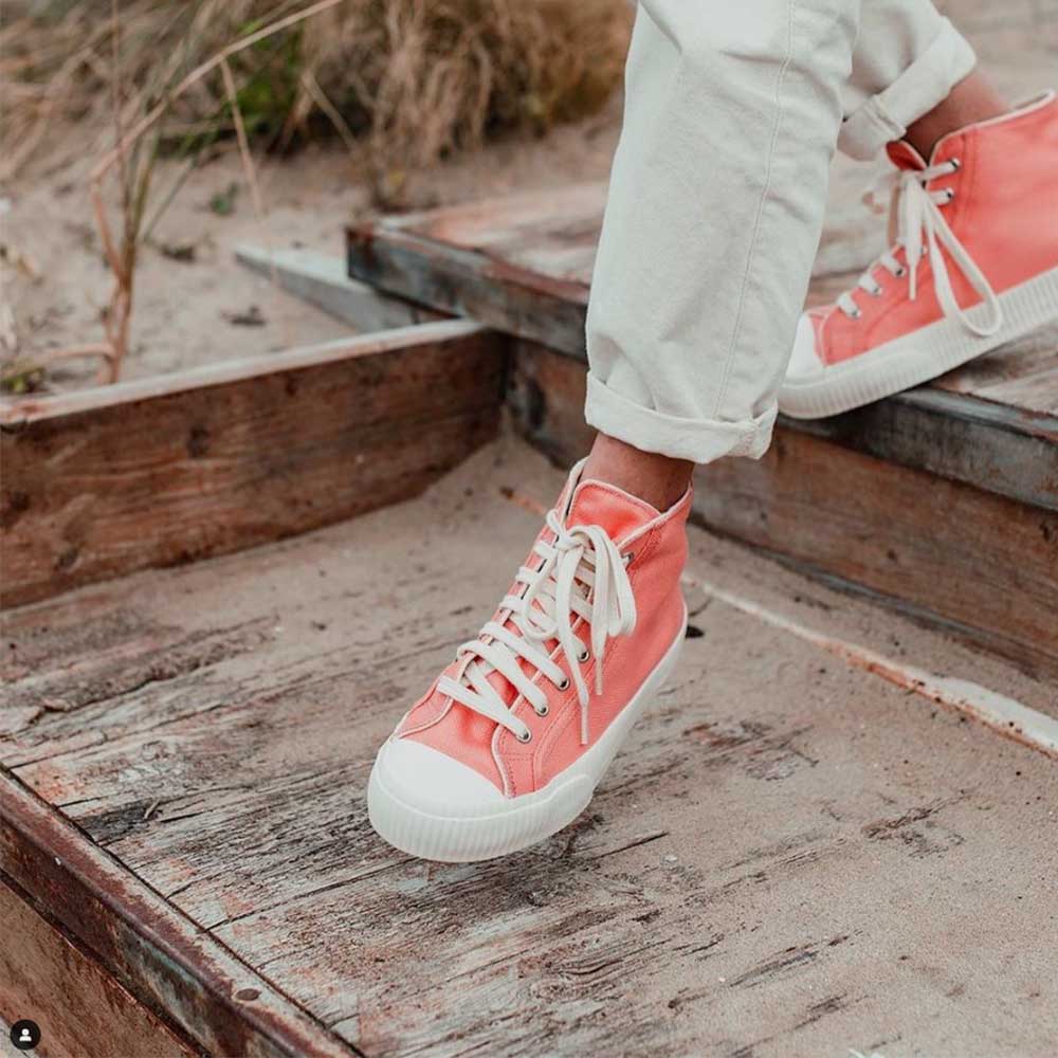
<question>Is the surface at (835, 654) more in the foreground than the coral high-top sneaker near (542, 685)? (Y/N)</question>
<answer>N</answer>
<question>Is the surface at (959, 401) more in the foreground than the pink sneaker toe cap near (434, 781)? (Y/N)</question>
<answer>N</answer>
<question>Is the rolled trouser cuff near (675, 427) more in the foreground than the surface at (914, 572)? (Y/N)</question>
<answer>Y</answer>
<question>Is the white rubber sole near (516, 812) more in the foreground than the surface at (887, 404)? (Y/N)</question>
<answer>Y</answer>
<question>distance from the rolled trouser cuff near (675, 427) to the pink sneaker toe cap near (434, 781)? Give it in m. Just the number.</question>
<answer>0.286</answer>
